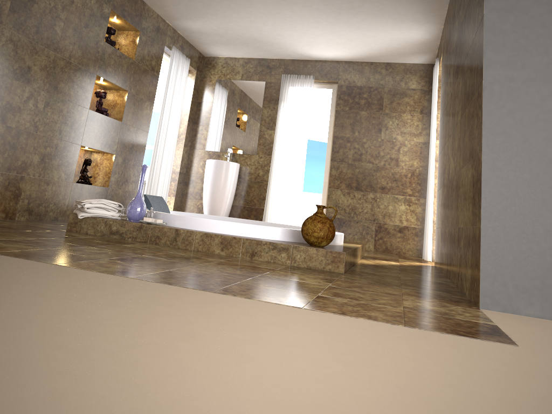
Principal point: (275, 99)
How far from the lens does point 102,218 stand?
10.9 ft

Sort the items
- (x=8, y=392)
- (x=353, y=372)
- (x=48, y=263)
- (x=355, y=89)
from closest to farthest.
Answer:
(x=8, y=392)
(x=353, y=372)
(x=48, y=263)
(x=355, y=89)

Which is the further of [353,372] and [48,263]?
[48,263]

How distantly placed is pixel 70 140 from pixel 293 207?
300 centimetres

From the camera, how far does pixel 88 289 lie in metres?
1.45

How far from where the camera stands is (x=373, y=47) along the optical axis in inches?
233

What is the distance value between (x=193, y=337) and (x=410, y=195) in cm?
521

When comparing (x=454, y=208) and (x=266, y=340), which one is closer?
(x=266, y=340)

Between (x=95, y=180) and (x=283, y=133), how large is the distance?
8.41 ft

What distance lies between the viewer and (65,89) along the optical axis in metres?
4.23

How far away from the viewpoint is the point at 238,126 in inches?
263

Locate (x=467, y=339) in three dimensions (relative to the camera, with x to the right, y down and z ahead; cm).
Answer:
(58, 73, 141)

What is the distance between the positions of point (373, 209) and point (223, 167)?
2.01 meters

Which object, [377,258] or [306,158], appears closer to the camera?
[377,258]

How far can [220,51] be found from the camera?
681 centimetres

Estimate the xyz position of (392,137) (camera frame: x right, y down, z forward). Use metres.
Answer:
(1.53, 0.50, 6.13)

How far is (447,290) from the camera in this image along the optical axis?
2.62 m

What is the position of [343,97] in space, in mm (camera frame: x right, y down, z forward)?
(934, -35, 6428)

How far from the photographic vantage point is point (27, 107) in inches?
150

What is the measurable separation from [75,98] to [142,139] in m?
1.31

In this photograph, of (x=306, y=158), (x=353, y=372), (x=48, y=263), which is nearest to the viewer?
(x=353, y=372)

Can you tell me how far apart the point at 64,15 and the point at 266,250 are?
109 inches

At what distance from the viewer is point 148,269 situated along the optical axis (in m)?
2.02
